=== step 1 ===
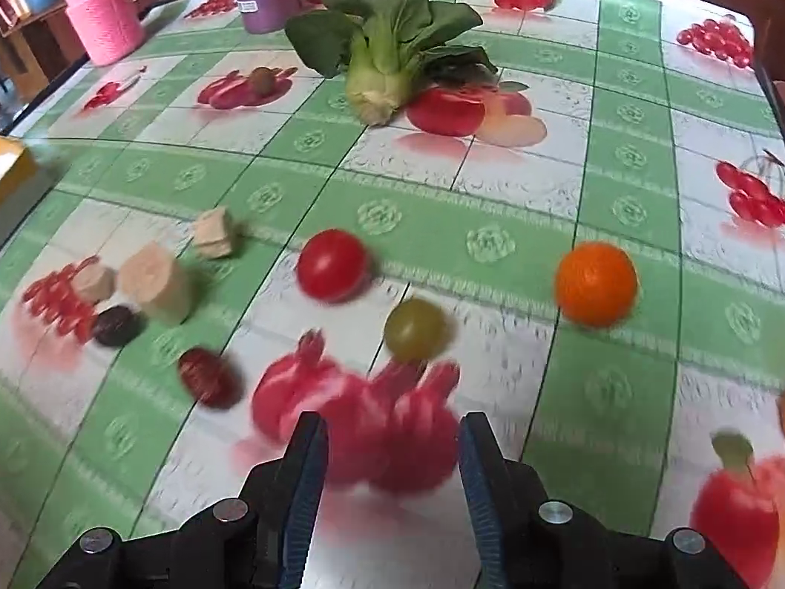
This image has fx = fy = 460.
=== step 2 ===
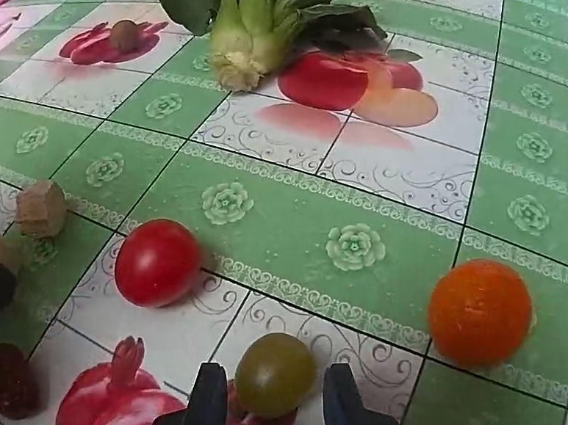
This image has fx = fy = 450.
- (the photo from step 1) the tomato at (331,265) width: 33 mm
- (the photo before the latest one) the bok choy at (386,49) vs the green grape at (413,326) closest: the green grape
